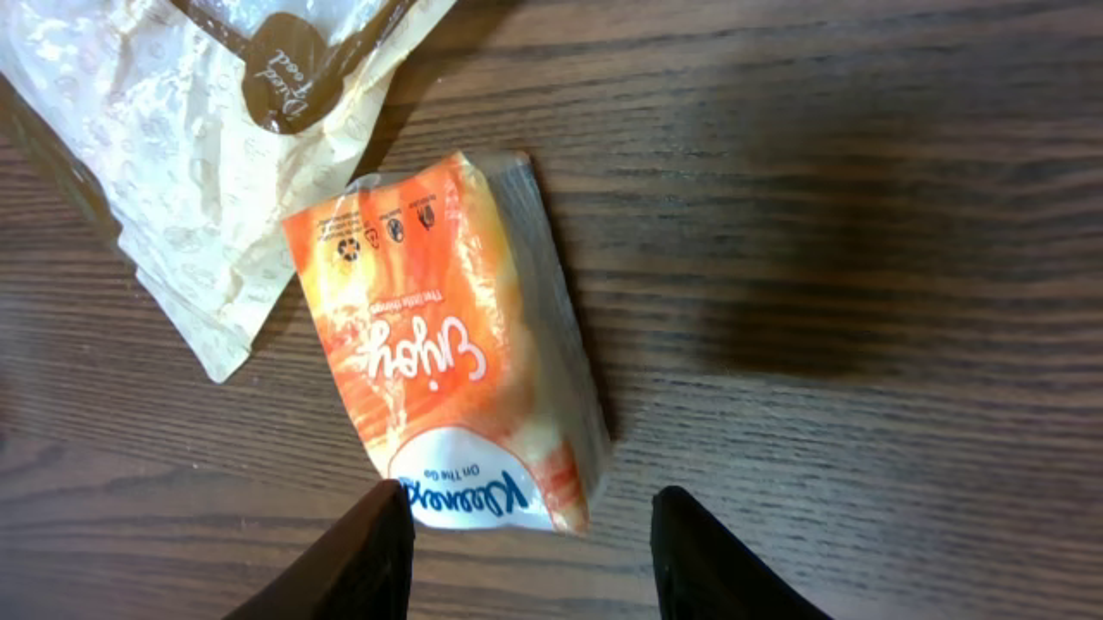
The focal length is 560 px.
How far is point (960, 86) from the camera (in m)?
0.089
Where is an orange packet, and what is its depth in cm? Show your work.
Location: (426, 264)
Endpoints: (401, 182), (512, 524)
Apparent size = sqrt((512 - 401)**2 + (524 - 182)**2) = 360 px
Physical size ~ 6.9 cm
Depth = focal length * physical size / apparent size = 560 * 6.9 / 360 = 10.7 cm
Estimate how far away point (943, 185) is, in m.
0.094
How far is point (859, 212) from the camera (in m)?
0.099
